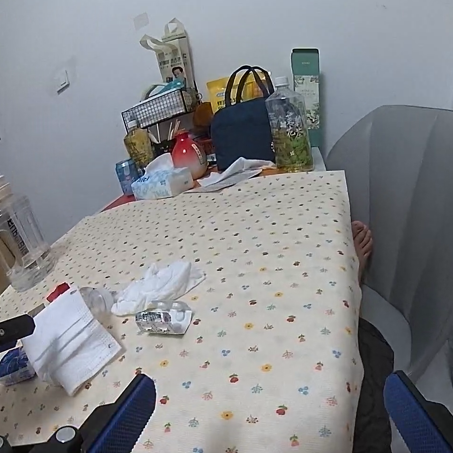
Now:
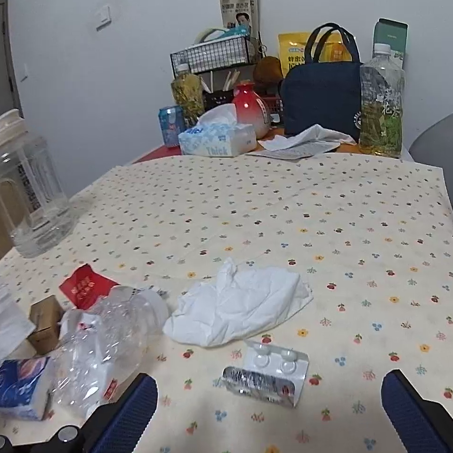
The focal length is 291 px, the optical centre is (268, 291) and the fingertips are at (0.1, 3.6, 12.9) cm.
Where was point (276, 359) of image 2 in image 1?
[174, 313]
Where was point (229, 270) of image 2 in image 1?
[152, 269]
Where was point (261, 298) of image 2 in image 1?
[167, 279]
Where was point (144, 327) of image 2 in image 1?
[97, 309]
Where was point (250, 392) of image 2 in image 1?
[151, 327]
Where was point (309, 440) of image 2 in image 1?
[187, 354]
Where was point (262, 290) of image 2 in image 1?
[168, 275]
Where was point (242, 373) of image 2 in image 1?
[144, 315]
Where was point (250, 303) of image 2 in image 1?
[160, 284]
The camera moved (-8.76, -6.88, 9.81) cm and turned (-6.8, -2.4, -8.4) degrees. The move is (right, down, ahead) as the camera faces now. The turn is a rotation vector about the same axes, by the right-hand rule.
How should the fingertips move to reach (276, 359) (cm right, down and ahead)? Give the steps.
Same point in image 1: (174, 313)
Lens distortion: small
Without the rotation = (174, 313) rotated by (6.8, 2.4, 8.4) degrees = (188, 266)
Disparity in y = 266 - 359 = -93 px
Pixels from centre = 266 - 291 = -25 px
Depth = (focal length * move down - pixels from centre * move ahead) / disparity = (291 * (-6.88) - (-25) * 9.81) / (-93) = (-2002.08 - (-245.25)) / (-93) = -1756.83 / (-93) = 18.9 cm
Right of the camera = (x - centre x) * depth / focal length = (276 - 268) * 18.9 / 291 = 0.5 cm
Down from the camera = (y - centre y) * depth / focal length = (359 - 291) * 18.9 / 291 = 4.4 cm
From the fingertips = (right, down, depth) - fingertips = (0.5, 4.4, 18.9) - (0.1, 3.6, 12.9) = (0.4, 0.8, 6.0) cm
Between the fingers? no
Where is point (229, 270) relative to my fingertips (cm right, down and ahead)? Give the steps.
Same point in image 1: (152, 269)
Lens distortion: too large to triangulate
Estimated depth ~ 23.8 cm
Right of the camera = (x - centre x) * depth / focal length = (229 - 268) * 23.8 / 291 = -3.2 cm
Down from the camera = (y - centre y) * depth / focal length = (270 - 291) * 23.8 / 291 = -1.7 cm
From the fingertips = (right, down, depth) - fingertips = (-3.2, -1.7, 23.8) - (0.1, 3.6, 12.9) = (-3.3, -5.3, 10.9) cm
Between the fingers? no
